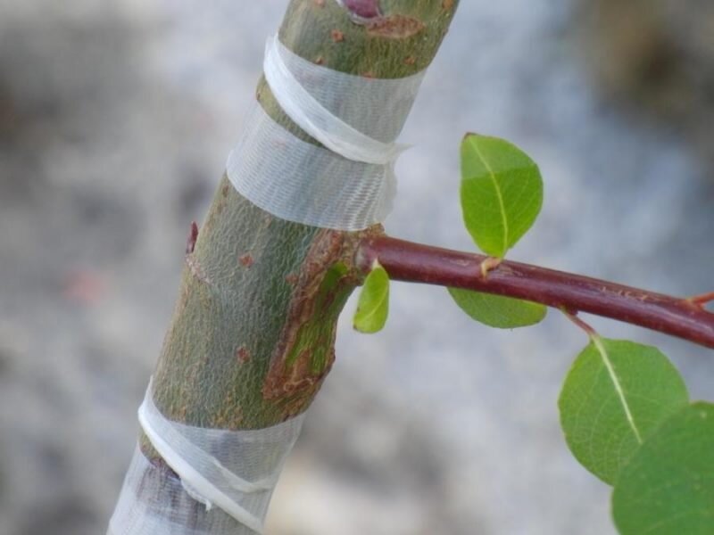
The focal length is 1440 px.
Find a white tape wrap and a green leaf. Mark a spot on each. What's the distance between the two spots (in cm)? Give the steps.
White tape wrap: pixel (343, 135), depth ≈ 17.4 cm
Green leaf: pixel (617, 403), depth ≈ 16.9 cm
Gap across the image ≈ 4.5 cm
Depth gap = 17.4 - 16.9 = 0.5 cm
Straight-line distance = √(gap across the image² + depth gap²) = √(4.5² + 0.5²) = 4.5 cm
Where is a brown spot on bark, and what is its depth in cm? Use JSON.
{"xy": [307, 309], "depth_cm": 17.8}
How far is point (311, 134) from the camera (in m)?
0.172
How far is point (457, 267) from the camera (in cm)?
17.0
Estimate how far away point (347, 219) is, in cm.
17.7
